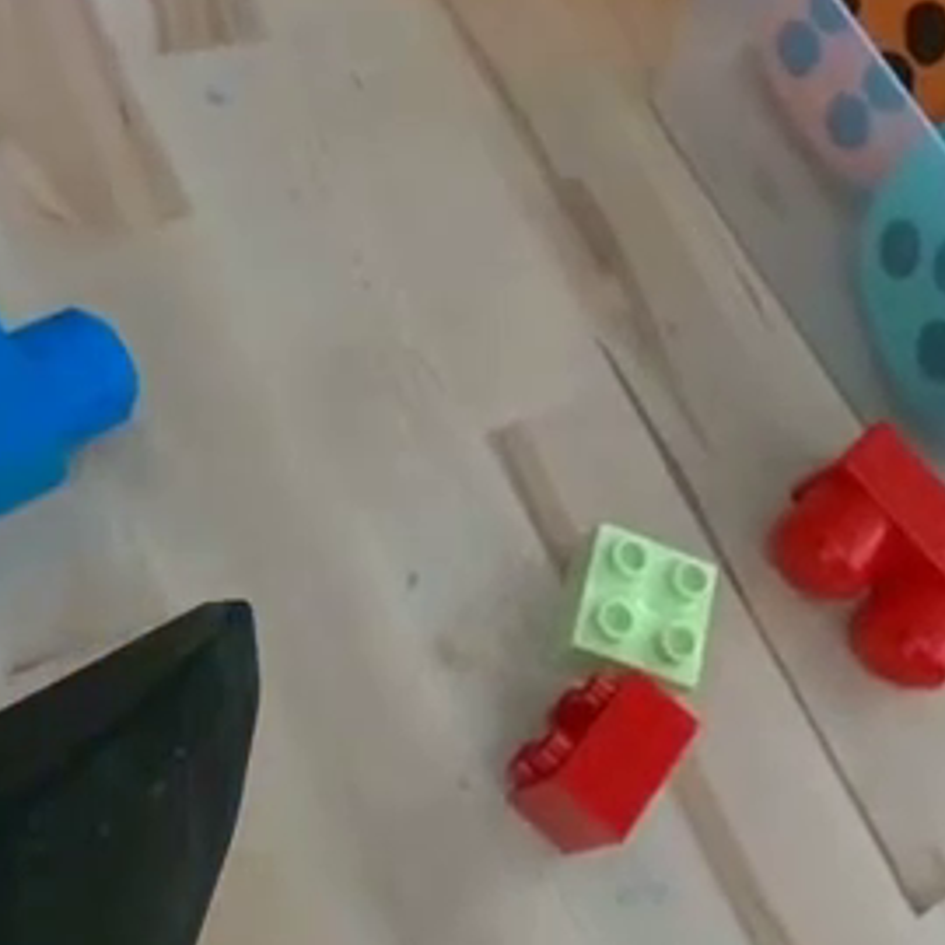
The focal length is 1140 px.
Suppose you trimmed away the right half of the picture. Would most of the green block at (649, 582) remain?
no
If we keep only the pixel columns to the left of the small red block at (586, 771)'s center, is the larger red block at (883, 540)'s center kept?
no
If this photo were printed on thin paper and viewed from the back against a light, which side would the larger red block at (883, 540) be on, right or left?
left
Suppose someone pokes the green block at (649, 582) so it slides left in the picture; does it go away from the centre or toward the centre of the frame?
toward the centre
